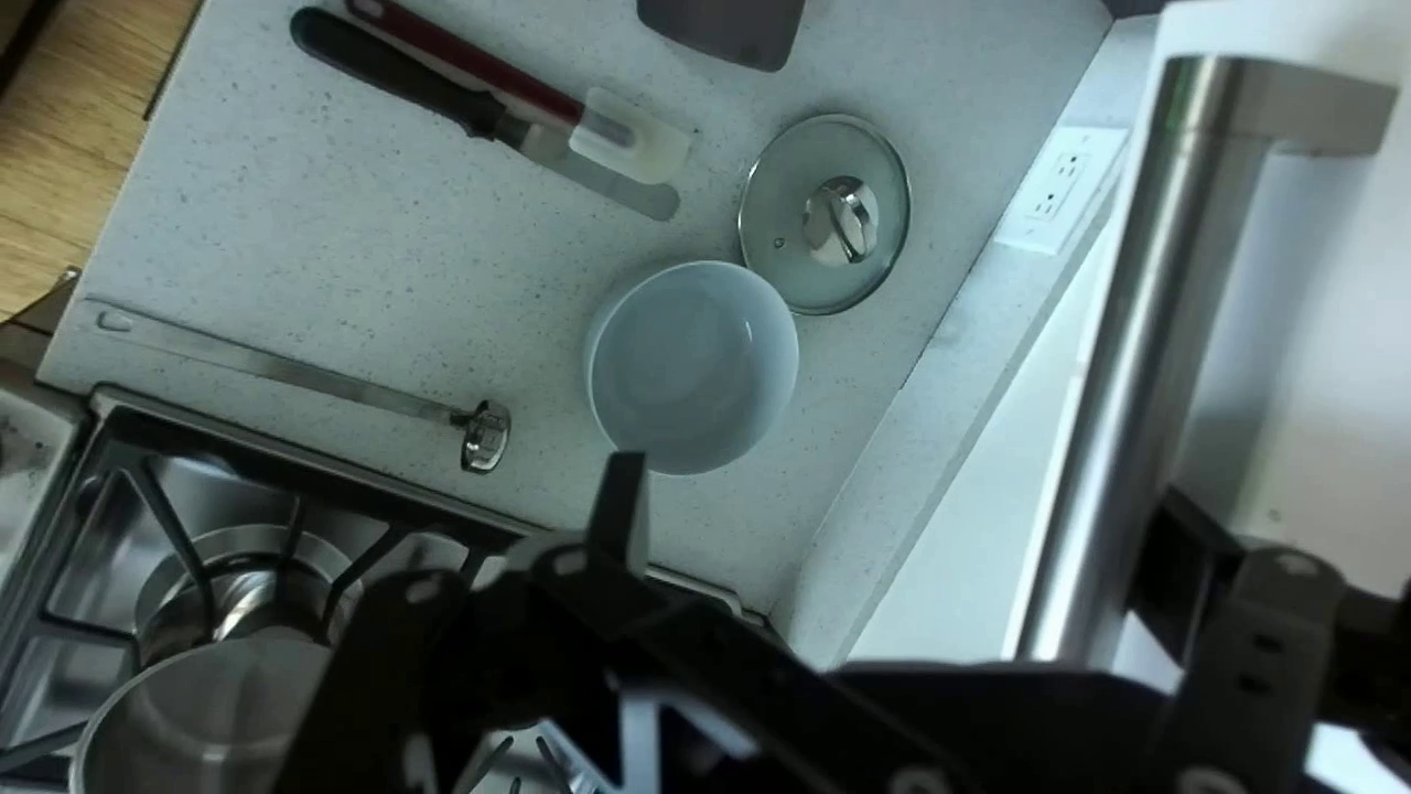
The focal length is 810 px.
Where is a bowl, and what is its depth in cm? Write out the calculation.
Position in the image: (692, 338)
Edge pixels: (591, 409), (794, 326)
Size in the image = sqrt((794 - 591)^2 + (409 - 326)^2) = 219 px
Physical size: about 17.5 cm
Distance from the camera = focal length * physical size / size in the image = 810 * 17.5 / 219 = 64.7 cm
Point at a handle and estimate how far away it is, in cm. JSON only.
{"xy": [331, 36], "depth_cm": 49.9}
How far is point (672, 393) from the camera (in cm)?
68.6
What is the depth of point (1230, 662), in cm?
8.9
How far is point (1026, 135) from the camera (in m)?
0.764
